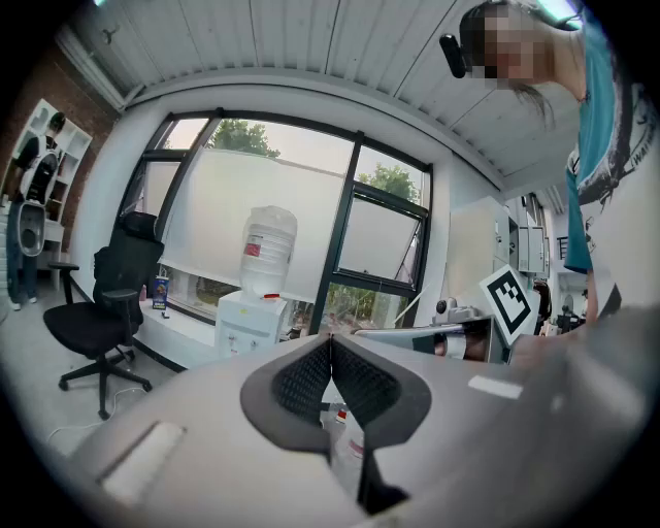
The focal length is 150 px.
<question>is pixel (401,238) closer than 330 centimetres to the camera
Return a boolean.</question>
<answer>true</answer>
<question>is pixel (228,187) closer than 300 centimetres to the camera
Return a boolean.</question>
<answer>true</answer>
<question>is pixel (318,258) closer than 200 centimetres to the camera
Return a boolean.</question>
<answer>true</answer>
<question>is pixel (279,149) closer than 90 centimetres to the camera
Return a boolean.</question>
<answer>false</answer>
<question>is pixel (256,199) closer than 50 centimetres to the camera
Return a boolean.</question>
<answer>false</answer>
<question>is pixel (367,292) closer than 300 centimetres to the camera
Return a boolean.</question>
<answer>true</answer>
